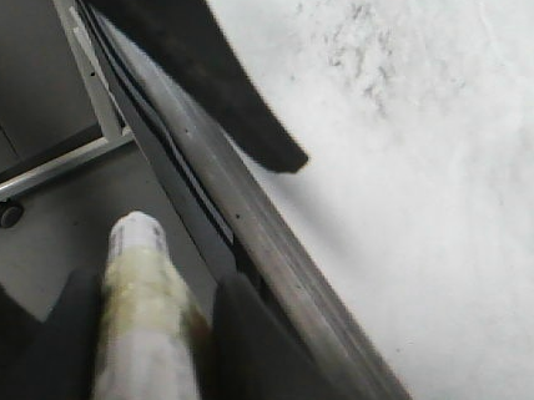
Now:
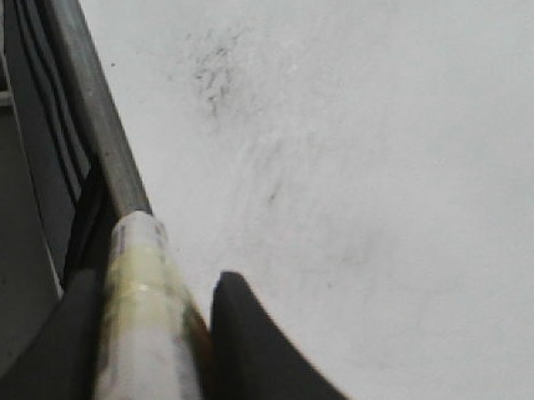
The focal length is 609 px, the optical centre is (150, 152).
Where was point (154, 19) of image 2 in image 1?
[242, 2]
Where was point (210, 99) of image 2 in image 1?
[367, 91]
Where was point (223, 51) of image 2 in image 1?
[363, 10]
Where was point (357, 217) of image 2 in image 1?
out of view
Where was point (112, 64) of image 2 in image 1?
hidden
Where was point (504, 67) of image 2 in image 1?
out of view
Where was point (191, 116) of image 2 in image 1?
[345, 126]
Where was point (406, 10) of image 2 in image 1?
out of view
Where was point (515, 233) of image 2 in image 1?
out of view
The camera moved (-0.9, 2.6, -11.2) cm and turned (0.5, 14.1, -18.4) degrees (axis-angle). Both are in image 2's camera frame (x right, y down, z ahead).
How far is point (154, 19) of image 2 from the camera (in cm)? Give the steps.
Same point in image 1: (242, 2)
Lens distortion: small
Corrected for the turn = (242, 2) rotated by (-0.5, -14.1, 18.4) degrees = (135, 22)
Shift in x = 135 - 154 = -19 px
Pixels from centre = 135 - 150 = -15 px
Depth = (focal length × move right - pixels from centre × move ahead) / shift = (609 × (-0.9) - (-15) × (-11.2)) / (-19) = (-548.1 - 168) / (-19) = -716.1 / (-19) = 37.7 cm
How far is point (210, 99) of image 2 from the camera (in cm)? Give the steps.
Same point in image 1: (367, 91)
Lens distortion: small
Corrected for the turn = (367, 91) rotated by (-0.5, -14.1, 18.4) degrees = (218, 144)
Shift in y = 144 - 99 = 45 px
Pixels from centre = 144 - 152 = -8 px
Depth = (focal length × move down - pixels from centre × move ahead) / shift = (609 × 2.6 - (-8) × (-11.2)) / 45 = (1583.4 - 89.6) / 45 = 1493.8 / 45 = 33.2 cm
